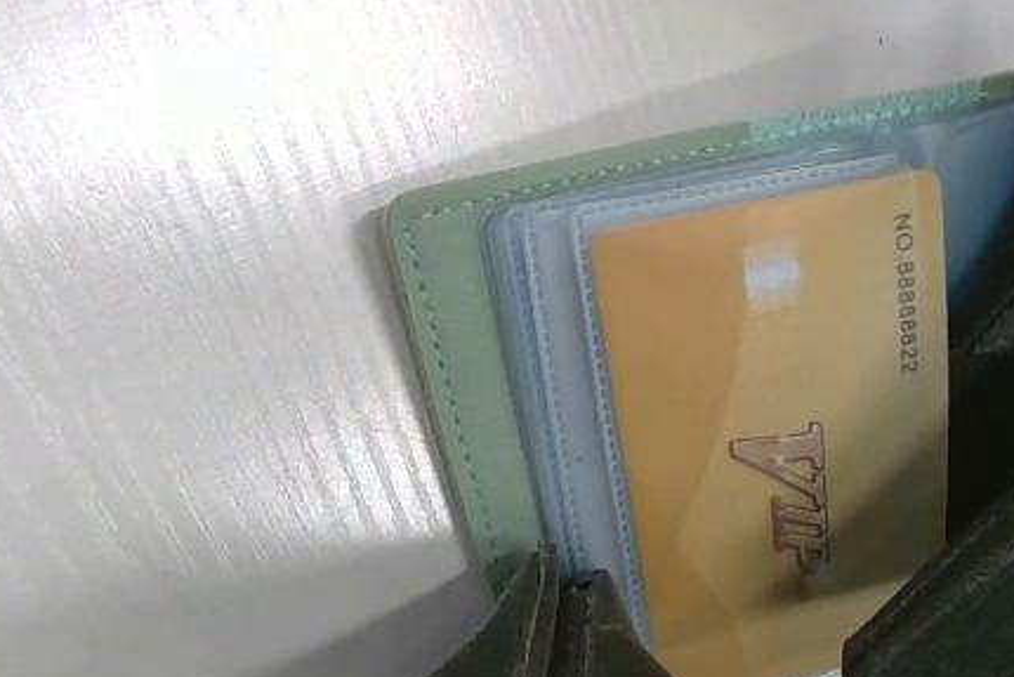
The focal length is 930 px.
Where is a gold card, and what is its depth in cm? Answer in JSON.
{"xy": [777, 324], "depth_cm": 13.8}
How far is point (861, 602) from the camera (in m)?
0.159
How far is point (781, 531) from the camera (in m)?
0.151
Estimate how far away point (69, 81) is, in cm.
10.8
